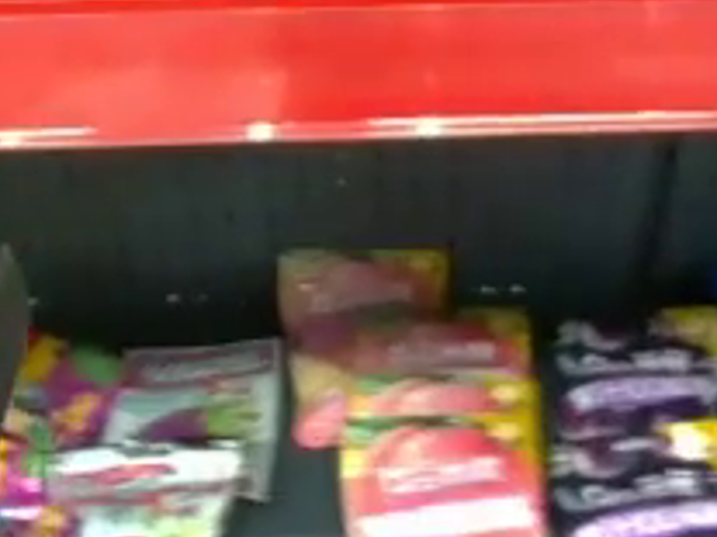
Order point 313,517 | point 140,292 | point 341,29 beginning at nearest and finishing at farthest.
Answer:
point 341,29, point 313,517, point 140,292

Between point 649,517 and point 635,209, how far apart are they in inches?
8.21

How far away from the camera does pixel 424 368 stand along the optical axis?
2.364ft

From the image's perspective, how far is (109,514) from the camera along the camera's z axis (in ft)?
2.106

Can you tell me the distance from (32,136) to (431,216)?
1.487 ft

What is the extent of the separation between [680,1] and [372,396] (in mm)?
424

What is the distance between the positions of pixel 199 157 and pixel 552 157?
0.724 ft

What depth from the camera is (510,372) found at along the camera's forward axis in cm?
71.9

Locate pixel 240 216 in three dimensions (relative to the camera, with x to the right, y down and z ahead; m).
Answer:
(-0.076, -0.032, 0.743)

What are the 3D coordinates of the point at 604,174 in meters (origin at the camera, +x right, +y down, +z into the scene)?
(0.156, -0.058, 0.727)

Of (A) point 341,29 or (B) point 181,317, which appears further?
(B) point 181,317

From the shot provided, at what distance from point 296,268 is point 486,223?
0.130 metres

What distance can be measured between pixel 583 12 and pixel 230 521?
1.460 ft

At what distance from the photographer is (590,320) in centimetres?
75.9

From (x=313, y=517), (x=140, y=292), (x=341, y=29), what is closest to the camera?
(x=341, y=29)

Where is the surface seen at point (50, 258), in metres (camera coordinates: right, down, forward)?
(-0.205, -0.005, 0.764)

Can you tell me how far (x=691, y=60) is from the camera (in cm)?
31.1

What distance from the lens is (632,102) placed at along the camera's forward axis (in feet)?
1.031

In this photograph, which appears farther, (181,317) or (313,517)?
(181,317)

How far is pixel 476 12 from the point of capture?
0.307 m

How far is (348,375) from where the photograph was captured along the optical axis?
0.726 metres

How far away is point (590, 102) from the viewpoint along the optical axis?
1.031 feet
